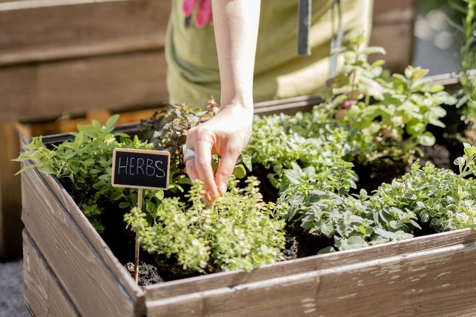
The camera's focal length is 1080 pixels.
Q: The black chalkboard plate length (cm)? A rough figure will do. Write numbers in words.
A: nine centimetres
